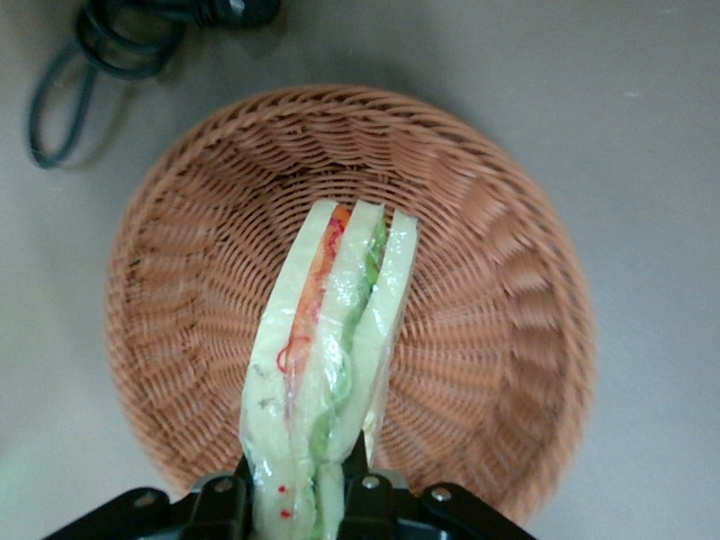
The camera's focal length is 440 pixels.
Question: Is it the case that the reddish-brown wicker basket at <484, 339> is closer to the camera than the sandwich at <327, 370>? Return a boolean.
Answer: false

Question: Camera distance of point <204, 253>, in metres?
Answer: around 0.283 metres

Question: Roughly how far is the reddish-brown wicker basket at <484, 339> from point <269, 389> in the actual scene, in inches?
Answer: around 6.4 inches

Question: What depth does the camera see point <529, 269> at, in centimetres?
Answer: around 23.2 centimetres

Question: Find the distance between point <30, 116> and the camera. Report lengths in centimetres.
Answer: around 30.8 centimetres

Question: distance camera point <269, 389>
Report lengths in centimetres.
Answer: around 13.7 centimetres

